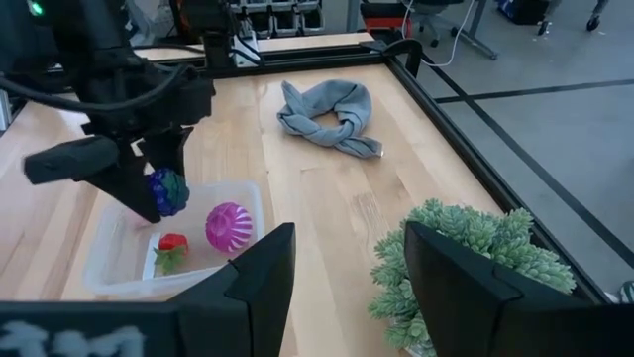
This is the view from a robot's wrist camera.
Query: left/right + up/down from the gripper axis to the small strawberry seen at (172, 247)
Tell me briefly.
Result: You'd move 16.9 centimetres to the left and 13.3 centimetres down.
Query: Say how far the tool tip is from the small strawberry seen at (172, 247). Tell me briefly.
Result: The gap is 29.5 centimetres.
